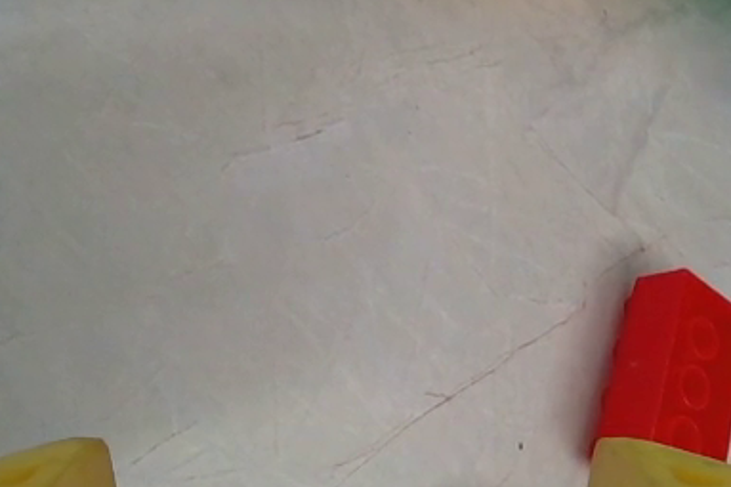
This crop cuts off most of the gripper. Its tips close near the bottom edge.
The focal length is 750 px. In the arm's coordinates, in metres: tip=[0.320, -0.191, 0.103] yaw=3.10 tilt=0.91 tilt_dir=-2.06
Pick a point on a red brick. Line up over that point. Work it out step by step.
Red brick: at (672, 359)
Spot straight below the gripper: (159, 475)
Error right in the image ≈ 0.139 m
Error up in the image ≈ 0.030 m
Image right, in the arm's axes = (cos(yaw), sin(yaw)) = (cos(3.10), sin(3.10)) = (-0.999, 0.042)
Image up, in the arm's axes = (-sin(yaw), cos(yaw)) = (-0.042, -0.999)
Move = error right × image right + error up × image up = 0.139 × (-0.999, 0.042) + 0.030 × (-0.042, -0.999) = (-0.140, -0.024) m
New position = tip + move = (0.320, -0.191) + (-0.140, -0.024) = (0.180, -0.215) m
Length of the move = √((-0.140)² + (-0.024)²) = 0.142 m
Lined up already (within 0.02 m)? 0.142 ≥ 0.02, so no
